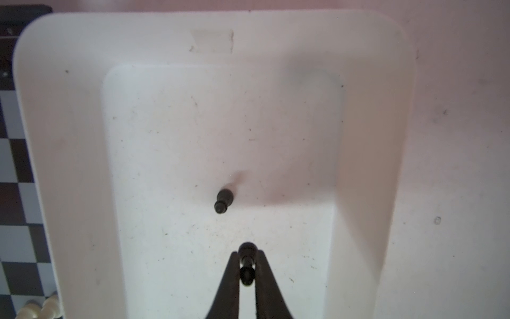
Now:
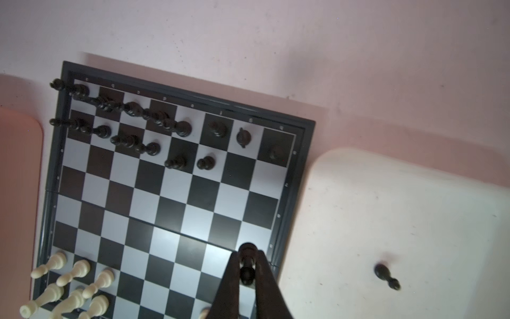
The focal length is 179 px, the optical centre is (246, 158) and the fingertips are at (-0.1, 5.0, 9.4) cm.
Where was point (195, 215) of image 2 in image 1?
out of view
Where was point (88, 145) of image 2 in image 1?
out of view
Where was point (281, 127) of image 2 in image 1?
[9, 30]
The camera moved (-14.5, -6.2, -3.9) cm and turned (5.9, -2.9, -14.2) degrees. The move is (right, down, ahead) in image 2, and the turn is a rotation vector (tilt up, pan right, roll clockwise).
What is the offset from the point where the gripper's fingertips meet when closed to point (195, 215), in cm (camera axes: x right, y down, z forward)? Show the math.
Same point in image 1: out of view, so can't triangulate
Depth ≈ 16.9 cm
Right of the camera ≈ -4.8 cm
Down from the camera ≈ 5.1 cm
Offset = (right, down, depth) - fingertips = (-4.8, 5.1, 16.9) - (-0.1, 5.0, 9.4) = (-4.7, 0.1, 7.5) cm
Between the fingers? no
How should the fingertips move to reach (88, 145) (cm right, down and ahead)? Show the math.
Same point in image 1: out of view, so can't triangulate
Depth ≈ 17.9 cm
Right of the camera = (x - centre x) × depth / focal length = (88 - 246) × 17.9 / 179 = -15.8 cm
Down from the camera = (y - centre y) × depth / focal length = (145 - 158) × 17.9 / 179 = -1.3 cm
Offset = (right, down, depth) - fingertips = (-15.8, -1.3, 17.9) - (-0.1, 5.0, 9.4) = (-15.7, -6.3, 8.5) cm
Between the fingers? no
